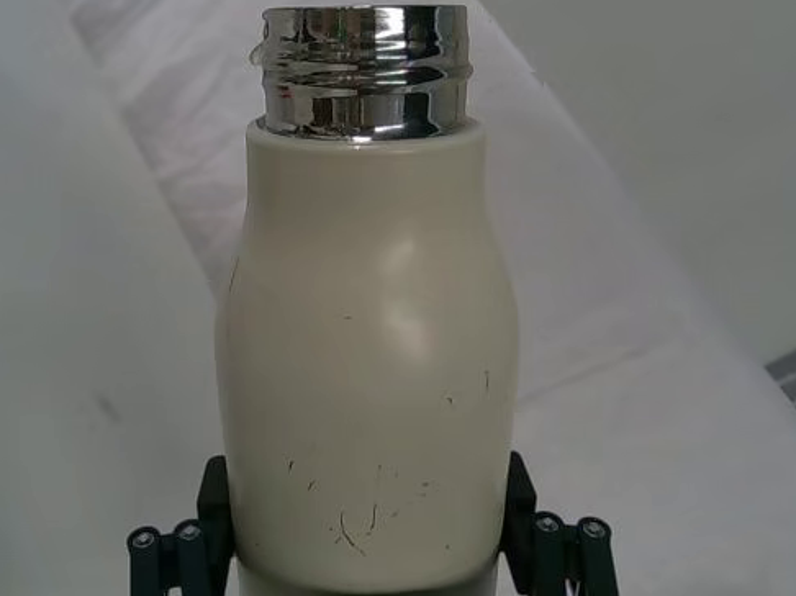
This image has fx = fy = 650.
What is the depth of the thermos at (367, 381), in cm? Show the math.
Actual size ≈ 12.0 cm
Edges: (367, 5), (367, 593)
Apparent size = 593 - 5 = 588 px
Distance = focal length × actual size / apparent size = 650 × 12.0 / 588 = 13.3 cm
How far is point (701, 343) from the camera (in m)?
0.448
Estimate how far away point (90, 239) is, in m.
0.457
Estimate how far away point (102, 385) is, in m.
0.384
